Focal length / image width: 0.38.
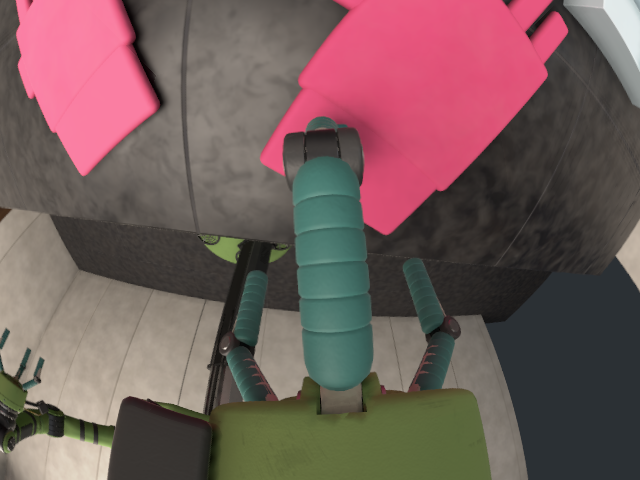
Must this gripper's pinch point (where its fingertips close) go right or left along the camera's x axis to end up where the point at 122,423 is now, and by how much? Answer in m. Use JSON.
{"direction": "left", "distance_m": 0.047}

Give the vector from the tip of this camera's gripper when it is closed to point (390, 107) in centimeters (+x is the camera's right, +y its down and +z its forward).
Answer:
(6.3, -12.9, 7.7)

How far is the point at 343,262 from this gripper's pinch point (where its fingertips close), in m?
0.092

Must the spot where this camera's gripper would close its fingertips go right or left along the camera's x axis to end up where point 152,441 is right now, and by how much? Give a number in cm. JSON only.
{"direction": "left", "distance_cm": 4.0}

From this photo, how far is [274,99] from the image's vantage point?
223mm

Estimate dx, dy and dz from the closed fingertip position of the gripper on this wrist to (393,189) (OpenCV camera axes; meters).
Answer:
(0.081, -0.057, 0.143)

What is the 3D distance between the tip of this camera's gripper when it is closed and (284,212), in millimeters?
197

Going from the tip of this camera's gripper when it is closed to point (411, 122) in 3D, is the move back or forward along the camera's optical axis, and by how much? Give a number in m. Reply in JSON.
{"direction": "forward", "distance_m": 0.087}

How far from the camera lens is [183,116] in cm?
22.5

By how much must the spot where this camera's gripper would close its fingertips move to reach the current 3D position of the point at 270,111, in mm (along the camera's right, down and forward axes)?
(-60, -135, 99)

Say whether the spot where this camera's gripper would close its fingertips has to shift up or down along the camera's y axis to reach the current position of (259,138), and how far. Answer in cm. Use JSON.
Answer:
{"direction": "up", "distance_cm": 11.2}

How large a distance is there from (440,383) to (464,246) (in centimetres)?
35.1

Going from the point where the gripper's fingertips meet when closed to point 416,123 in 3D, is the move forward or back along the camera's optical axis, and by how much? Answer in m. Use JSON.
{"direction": "forward", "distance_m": 0.087}

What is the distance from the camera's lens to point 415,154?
243 mm

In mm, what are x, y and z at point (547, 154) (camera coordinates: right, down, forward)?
(354, -133, 243)

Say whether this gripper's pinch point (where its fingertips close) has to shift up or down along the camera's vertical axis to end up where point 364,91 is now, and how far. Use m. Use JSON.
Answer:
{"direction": "up", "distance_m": 0.140}

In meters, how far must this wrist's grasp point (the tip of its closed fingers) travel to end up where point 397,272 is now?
1.672

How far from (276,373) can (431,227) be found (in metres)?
1.642

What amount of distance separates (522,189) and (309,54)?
362 millimetres

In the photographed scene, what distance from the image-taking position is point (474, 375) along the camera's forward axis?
5.499 feet
